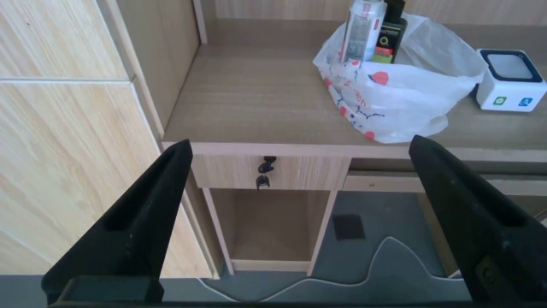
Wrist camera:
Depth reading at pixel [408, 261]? 105.5 cm.
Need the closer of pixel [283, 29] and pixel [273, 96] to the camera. Pixel [273, 96].
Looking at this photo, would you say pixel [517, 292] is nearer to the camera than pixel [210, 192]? Yep.
